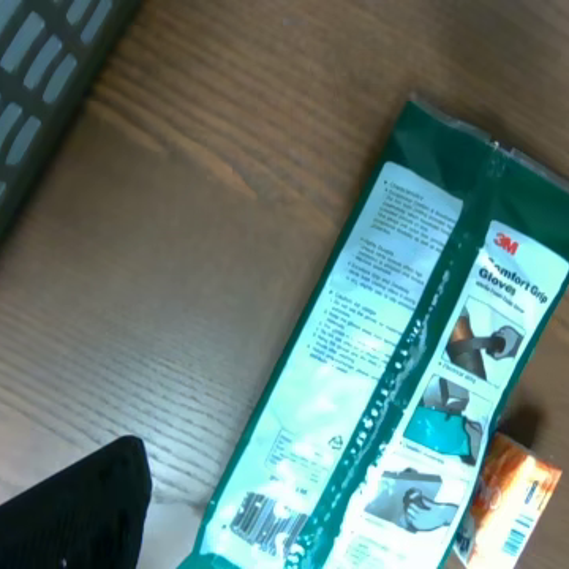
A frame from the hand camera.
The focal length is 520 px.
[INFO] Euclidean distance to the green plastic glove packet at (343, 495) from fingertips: 20.3 cm
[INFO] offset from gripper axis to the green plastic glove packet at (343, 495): left 1.0 cm / down 15.5 cm
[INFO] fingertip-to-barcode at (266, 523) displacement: left 5.2 cm / down 16.9 cm / forward 12.3 cm
